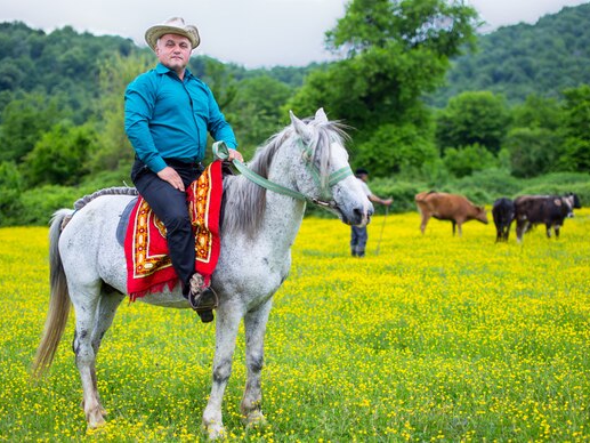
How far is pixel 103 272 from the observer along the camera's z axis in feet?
19.8

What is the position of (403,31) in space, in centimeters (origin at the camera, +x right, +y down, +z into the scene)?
(1108, -1941, 5784)

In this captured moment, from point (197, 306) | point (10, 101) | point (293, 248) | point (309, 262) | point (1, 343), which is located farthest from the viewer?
point (10, 101)

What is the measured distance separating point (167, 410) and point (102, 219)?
225 centimetres

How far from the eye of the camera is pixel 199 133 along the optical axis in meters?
5.85

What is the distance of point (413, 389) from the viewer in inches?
264

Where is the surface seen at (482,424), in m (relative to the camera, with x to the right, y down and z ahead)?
(1.93, 2.08, 5.80)

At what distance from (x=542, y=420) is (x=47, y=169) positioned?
51.3 meters

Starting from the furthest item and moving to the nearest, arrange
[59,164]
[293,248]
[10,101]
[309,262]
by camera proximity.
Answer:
[10,101] → [59,164] → [293,248] → [309,262]

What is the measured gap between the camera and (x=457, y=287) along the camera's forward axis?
13.0 m

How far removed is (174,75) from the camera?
5744 millimetres

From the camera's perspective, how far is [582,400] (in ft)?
20.3

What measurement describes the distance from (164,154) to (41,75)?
8269 centimetres

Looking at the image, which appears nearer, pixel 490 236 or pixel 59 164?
pixel 490 236

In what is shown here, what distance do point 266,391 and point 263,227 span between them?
246 cm

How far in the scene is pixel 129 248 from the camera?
18.8ft

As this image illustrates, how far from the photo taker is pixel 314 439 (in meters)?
5.63

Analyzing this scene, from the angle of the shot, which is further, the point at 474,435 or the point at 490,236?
the point at 490,236

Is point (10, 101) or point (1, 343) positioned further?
point (10, 101)

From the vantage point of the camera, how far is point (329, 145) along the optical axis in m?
5.06

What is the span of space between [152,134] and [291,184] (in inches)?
58.9

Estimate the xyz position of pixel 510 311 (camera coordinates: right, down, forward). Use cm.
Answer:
(403, 167, 1052)

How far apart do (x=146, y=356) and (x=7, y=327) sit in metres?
3.67
